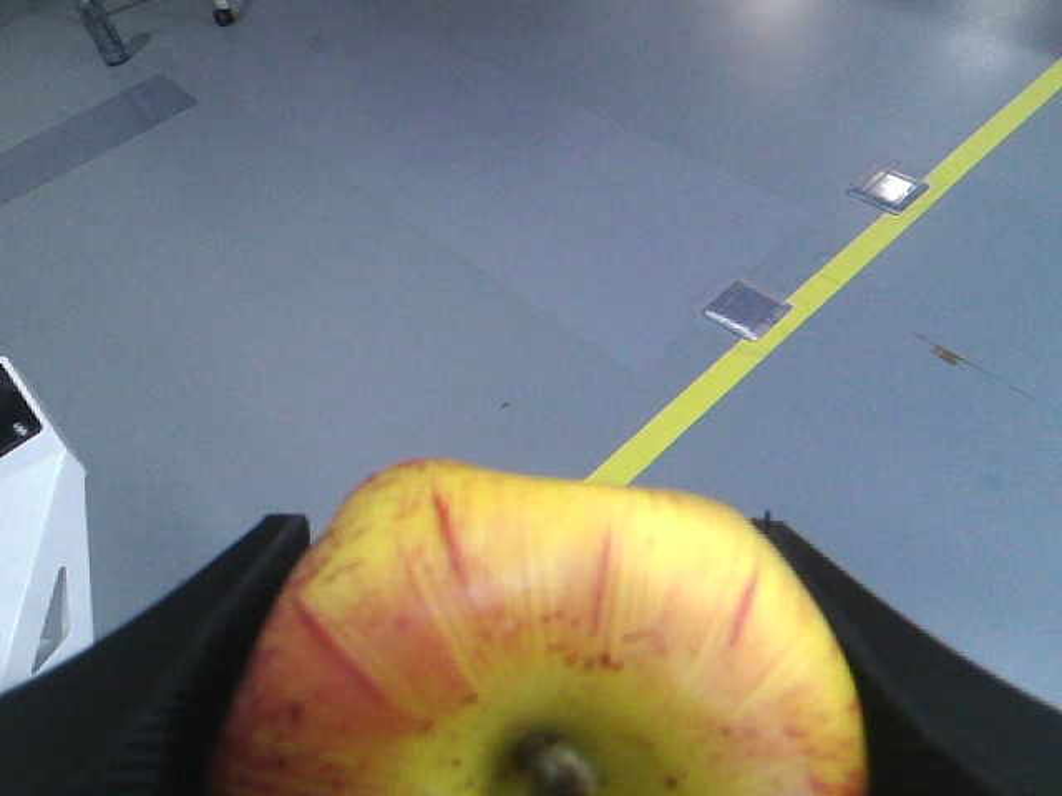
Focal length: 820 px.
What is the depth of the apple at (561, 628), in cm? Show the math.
Physical span ≈ 6.1 cm
Edge pixels: (264, 628), (827, 628)
Span in the image = 827 − 264 = 563 px
Depth = focal length × physical span / span in the image = 820 × 6.1 / 563 = 8.9 cm
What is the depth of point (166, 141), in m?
2.146
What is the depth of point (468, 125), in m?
2.027
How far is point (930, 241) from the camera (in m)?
1.564
